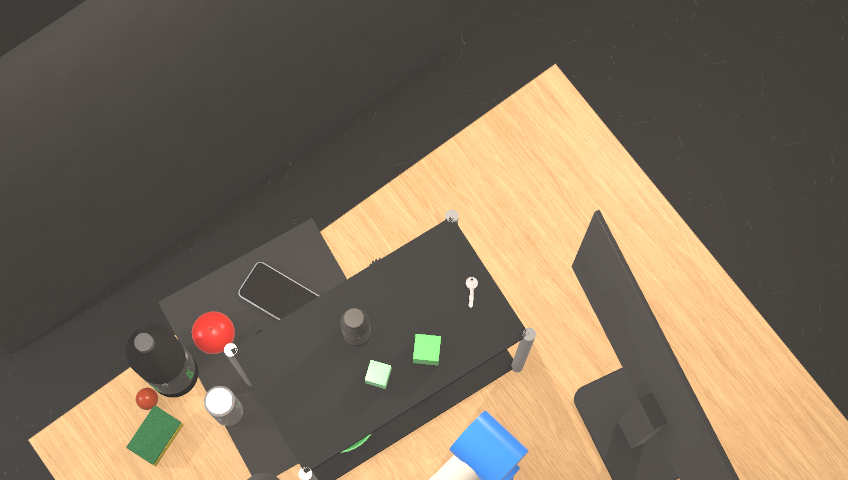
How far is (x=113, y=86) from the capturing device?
2.551 m

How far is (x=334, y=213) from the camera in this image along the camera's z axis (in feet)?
11.362

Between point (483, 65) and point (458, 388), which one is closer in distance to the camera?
point (458, 388)

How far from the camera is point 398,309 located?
8.002 ft

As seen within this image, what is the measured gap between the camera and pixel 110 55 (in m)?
2.446

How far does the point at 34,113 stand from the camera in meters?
2.444

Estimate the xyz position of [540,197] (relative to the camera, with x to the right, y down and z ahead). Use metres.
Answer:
(0.217, -0.079, 2.812)

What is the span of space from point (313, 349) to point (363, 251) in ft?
1.312

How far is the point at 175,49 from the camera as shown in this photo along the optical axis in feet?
8.488

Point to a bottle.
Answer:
(355, 327)

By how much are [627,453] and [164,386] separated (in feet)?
2.701

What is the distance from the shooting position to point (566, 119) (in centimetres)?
285.0

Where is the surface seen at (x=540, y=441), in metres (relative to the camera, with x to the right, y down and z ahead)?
(0.208, 0.361, 2.699)

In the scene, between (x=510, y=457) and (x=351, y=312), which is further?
(x=351, y=312)

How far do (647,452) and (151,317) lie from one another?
1.257m

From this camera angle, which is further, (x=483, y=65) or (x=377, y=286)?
(x=483, y=65)

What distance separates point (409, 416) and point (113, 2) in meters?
0.903

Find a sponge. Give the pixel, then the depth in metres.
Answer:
(155,435), 2.667 metres

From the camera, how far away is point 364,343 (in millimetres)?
2416
